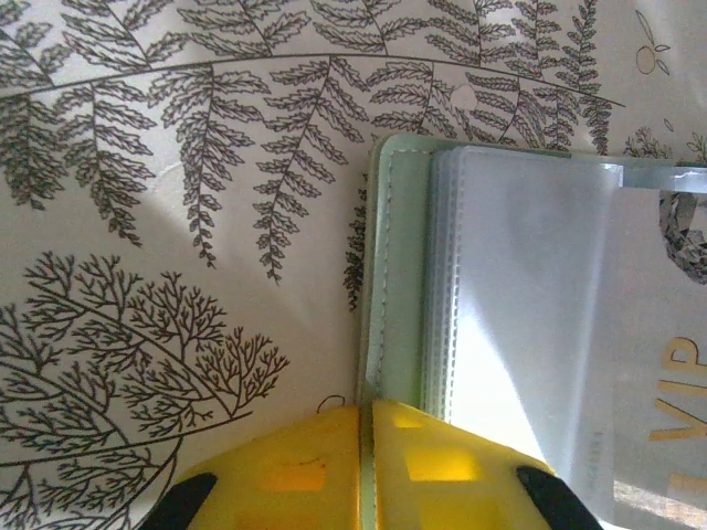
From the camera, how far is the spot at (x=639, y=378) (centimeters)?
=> about 10.8 cm
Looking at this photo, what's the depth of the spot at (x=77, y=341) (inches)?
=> about 2.8 in
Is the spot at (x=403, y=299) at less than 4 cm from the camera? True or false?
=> false
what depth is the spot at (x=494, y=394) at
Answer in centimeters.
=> about 9.8 cm
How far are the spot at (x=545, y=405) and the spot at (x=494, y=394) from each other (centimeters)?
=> about 1.7 cm
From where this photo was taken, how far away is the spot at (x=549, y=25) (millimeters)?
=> about 108 mm
